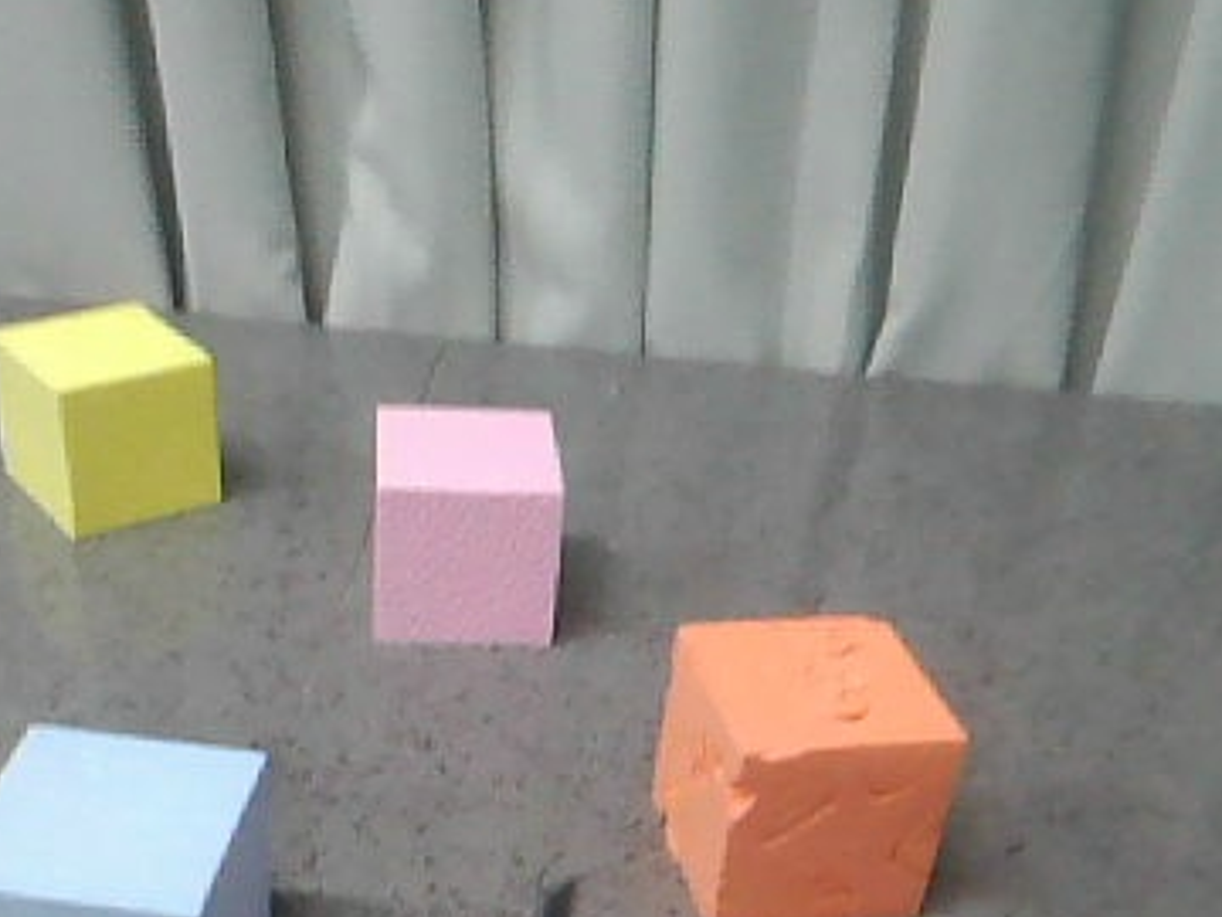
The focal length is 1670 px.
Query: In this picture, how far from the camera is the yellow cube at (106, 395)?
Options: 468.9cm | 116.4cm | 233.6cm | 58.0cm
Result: 58.0cm
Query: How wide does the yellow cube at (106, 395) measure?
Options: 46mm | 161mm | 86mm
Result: 86mm
